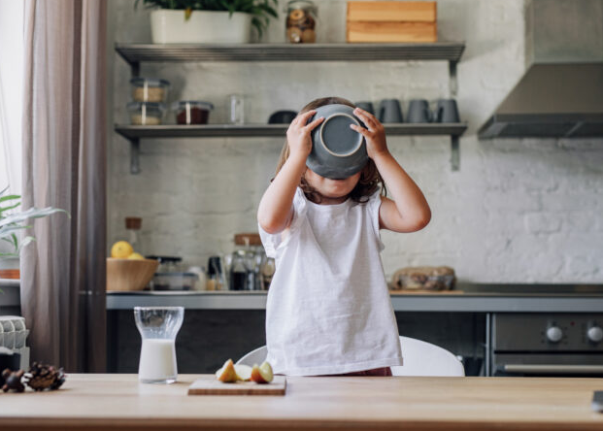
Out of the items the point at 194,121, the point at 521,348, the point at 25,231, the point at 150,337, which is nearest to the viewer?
the point at 150,337

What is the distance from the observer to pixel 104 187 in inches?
97.5

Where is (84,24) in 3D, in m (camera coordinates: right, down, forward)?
(-0.67, -0.59, 2.36)

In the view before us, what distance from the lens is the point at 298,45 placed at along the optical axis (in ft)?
9.95

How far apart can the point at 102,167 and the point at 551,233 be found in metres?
1.83

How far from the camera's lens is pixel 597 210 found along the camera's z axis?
3.14 m

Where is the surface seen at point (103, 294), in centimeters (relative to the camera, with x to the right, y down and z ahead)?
(-63, 25, 245)

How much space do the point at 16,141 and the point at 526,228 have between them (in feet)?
6.62

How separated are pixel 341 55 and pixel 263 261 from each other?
0.91m

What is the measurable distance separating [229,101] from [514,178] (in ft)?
4.09

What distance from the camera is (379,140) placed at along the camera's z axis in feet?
3.89

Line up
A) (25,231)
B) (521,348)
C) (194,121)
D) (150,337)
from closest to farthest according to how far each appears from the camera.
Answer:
(150,337) < (25,231) < (521,348) < (194,121)

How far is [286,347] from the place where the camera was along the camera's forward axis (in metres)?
1.33

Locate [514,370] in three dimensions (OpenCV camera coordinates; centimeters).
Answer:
(69, 50, 245)

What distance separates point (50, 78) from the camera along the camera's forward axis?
2.04 m

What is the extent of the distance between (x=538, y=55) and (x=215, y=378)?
233 centimetres

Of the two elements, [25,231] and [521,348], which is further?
[521,348]

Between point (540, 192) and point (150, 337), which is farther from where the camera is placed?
point (540, 192)

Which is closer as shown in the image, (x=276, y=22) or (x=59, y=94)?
(x=59, y=94)

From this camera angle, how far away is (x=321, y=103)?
4.78 ft

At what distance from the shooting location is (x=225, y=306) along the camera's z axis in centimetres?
261

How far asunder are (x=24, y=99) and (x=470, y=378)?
1.34 meters

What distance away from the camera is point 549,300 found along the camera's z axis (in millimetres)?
2507
